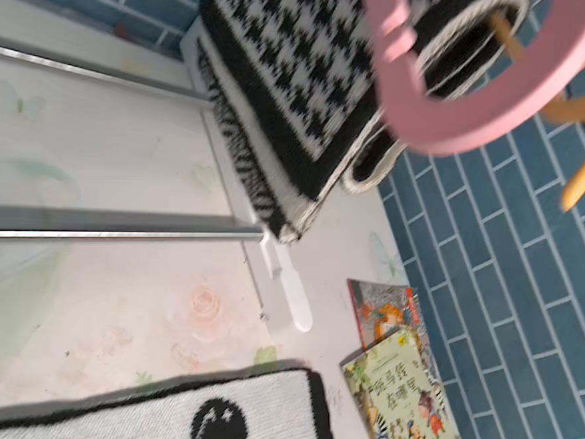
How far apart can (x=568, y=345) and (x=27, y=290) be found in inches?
27.39

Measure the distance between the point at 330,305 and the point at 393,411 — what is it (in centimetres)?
16.2

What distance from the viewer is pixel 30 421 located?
0.951ft

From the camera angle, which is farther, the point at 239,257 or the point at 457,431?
the point at 457,431

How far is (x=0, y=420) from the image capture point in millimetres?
295

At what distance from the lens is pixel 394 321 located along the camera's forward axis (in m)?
0.684

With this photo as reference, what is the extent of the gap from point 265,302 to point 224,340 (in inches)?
2.82

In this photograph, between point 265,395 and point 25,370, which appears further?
point 265,395

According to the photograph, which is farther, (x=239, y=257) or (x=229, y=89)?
(x=239, y=257)

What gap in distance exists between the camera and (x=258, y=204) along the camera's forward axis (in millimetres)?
344

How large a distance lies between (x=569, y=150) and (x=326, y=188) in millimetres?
527

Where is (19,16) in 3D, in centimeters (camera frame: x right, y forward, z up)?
(-26.3, 47.2, 17.7)

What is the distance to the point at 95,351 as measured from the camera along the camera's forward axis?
14.26 inches

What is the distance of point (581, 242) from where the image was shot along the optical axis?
2.143 feet

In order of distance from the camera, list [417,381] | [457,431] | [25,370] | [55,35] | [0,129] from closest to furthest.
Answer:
[25,370] → [0,129] → [55,35] → [417,381] → [457,431]

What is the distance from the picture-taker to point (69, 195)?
0.414 metres

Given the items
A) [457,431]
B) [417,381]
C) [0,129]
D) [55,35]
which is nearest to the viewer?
[0,129]

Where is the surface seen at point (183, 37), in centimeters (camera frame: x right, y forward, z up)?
(-14.1, 62.3, 20.8)

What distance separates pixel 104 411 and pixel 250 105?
0.247 metres

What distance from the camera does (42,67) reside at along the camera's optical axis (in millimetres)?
459

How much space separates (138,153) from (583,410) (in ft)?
2.230

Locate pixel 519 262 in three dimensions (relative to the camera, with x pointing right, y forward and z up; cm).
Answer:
(35.4, 70.7, -6.8)

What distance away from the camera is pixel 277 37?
36.2 cm
